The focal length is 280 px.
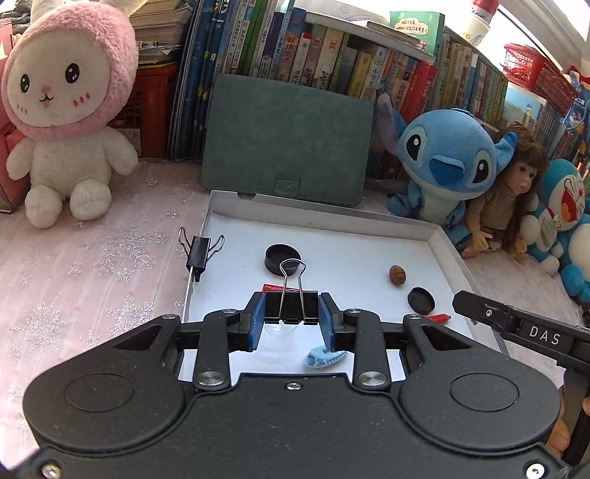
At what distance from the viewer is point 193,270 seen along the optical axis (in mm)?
202

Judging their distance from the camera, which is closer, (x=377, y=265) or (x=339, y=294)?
(x=339, y=294)

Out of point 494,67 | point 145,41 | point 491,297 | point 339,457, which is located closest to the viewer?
point 339,457

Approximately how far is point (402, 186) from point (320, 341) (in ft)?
0.989

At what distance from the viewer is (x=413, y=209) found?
0.389 m

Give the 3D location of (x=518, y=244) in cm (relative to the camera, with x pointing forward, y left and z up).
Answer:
(39.3, -42.8, -2.4)

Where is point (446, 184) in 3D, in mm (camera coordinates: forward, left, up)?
(316, -199, 62)

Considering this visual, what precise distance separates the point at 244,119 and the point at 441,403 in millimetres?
332

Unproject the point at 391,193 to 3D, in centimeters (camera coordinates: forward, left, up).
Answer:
(41.7, -15.5, 6.1)

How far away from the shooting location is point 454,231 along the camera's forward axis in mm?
377

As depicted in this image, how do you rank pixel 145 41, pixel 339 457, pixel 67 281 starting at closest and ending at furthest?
pixel 339 457
pixel 67 281
pixel 145 41

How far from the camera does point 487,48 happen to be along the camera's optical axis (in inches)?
15.59

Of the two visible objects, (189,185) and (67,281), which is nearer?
(67,281)

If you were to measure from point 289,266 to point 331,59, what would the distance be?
29.5 centimetres

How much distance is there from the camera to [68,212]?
0.235m

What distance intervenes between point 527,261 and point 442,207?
290mm

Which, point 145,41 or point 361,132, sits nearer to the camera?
point 145,41

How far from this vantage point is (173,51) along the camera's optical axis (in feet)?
0.871

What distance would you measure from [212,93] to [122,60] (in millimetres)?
136

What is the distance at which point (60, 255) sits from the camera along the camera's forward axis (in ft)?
0.645

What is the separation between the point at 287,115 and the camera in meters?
0.324

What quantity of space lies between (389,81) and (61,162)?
1.480 ft

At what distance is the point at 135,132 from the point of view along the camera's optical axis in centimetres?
31.7
